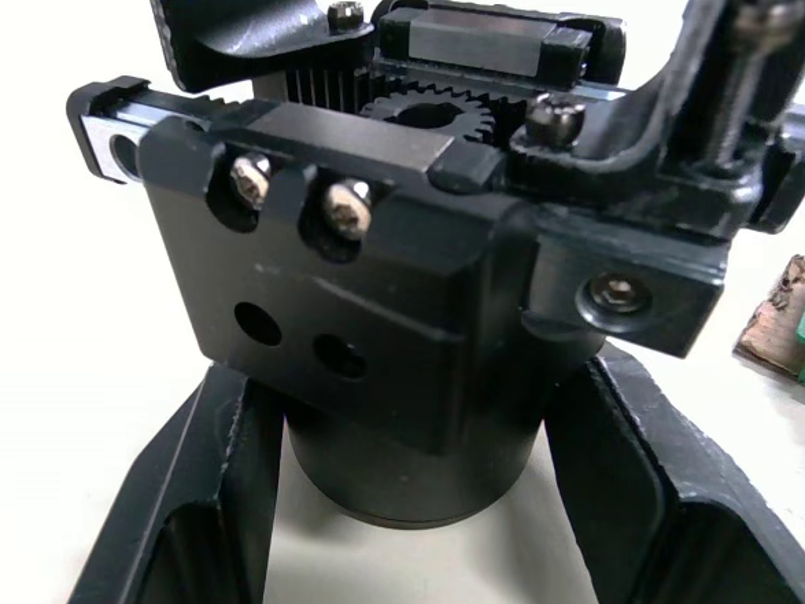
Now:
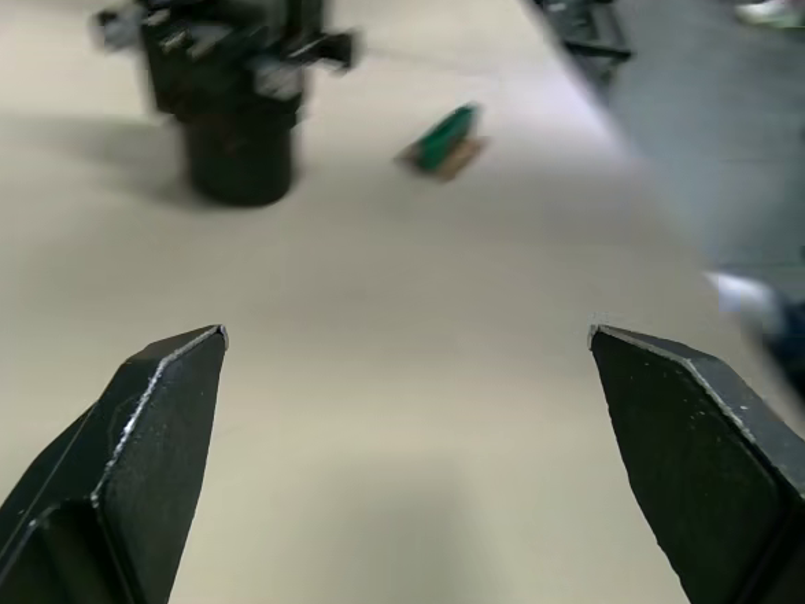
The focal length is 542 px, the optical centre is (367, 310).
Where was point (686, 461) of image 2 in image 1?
on the gripper
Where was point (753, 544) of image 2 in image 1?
on the gripper
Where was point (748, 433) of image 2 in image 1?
on the gripper
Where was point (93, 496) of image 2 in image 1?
on the gripper
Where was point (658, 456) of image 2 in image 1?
on the gripper
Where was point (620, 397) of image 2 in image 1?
on the gripper
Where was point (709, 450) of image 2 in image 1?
on the gripper
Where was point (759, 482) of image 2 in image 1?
on the gripper
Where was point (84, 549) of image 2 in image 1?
on the gripper
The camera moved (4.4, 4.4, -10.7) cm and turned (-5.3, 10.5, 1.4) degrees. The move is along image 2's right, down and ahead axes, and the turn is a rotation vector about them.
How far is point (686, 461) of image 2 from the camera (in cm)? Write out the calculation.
Same point in image 1: it moves with the camera, so can't triangulate
Depth by eye ≈ 7.3 cm
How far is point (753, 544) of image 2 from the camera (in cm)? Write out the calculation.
Same point in image 1: it moves with the camera, so can't triangulate
Depth by eye ≈ 6.1 cm
